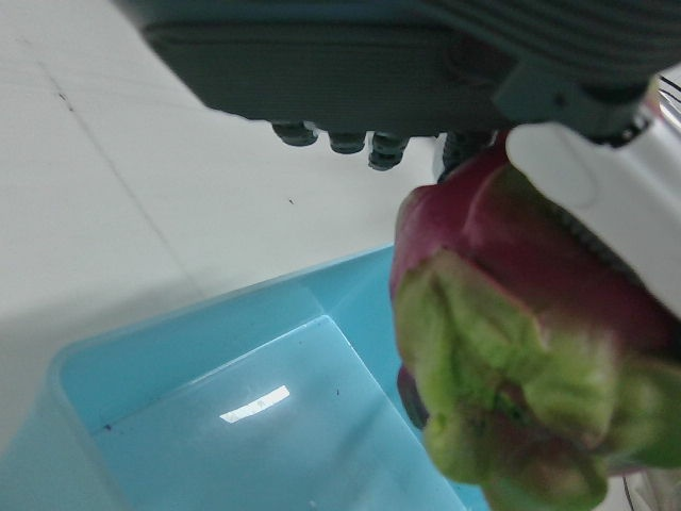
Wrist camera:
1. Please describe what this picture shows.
A dark gripper is positioned at a purplish-red fruit with green leafy parts, beside and partly above a light blue plastic bin on a white surface.
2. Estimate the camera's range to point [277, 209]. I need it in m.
About 0.528 meters from the camera.
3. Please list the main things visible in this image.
Gripper, fruit, blue bin, white surface
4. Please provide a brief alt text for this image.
Gripper and red-green fruit by blue bin
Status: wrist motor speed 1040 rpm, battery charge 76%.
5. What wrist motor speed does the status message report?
The reported wrist motor speed is 1040 rpm.
